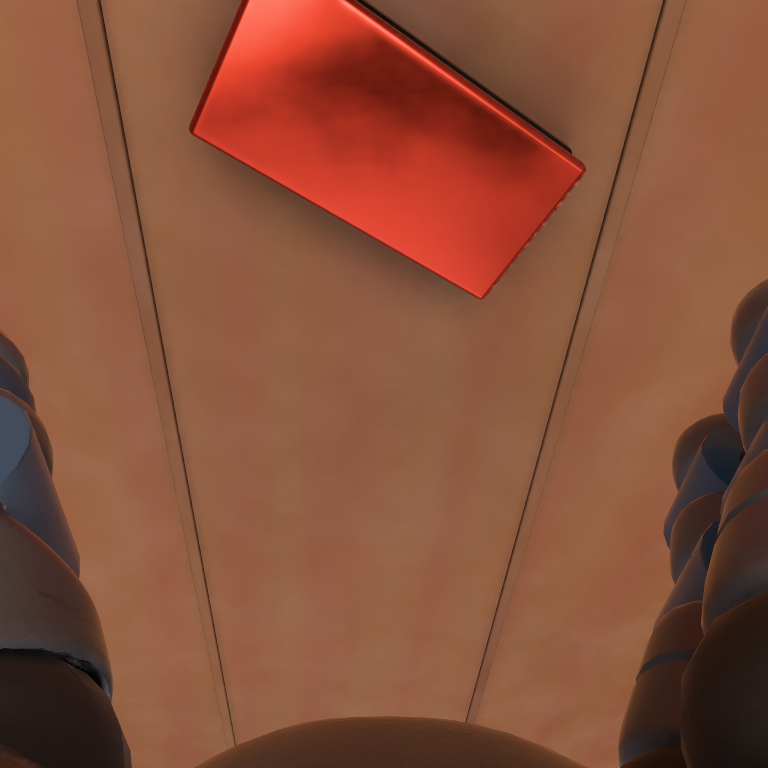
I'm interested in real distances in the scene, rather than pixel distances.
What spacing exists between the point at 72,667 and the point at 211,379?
18.7 centimetres

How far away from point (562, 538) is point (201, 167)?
0.756ft

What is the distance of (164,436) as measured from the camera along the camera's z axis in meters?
0.26

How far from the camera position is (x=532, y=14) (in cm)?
17.3

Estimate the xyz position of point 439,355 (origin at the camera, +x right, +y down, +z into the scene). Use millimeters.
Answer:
(21, -11, 240)

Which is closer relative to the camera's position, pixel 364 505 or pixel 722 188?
pixel 722 188

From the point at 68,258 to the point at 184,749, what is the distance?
1.199ft

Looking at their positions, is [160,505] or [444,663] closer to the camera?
[160,505]

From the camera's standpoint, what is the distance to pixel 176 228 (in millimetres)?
208

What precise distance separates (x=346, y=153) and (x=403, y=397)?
0.11m

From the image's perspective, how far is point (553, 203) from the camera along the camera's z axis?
18.1cm

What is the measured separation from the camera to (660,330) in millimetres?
235

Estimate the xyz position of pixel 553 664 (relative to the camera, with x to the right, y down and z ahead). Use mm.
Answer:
(101, 167, 373)

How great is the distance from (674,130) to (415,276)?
9.2 cm

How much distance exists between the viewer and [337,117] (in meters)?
0.17

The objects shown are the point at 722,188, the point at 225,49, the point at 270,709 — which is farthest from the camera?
the point at 270,709

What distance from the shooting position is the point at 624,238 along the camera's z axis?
213 mm

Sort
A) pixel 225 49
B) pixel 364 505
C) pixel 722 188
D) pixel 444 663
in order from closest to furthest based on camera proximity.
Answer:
pixel 225 49, pixel 722 188, pixel 364 505, pixel 444 663

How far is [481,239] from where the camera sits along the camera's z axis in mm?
187

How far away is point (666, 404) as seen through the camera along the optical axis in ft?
0.84

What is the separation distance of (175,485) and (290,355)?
0.09 meters

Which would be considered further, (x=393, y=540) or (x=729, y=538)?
(x=393, y=540)

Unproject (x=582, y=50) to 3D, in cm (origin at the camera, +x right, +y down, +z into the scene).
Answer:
(5.7, -9.5, 17.8)
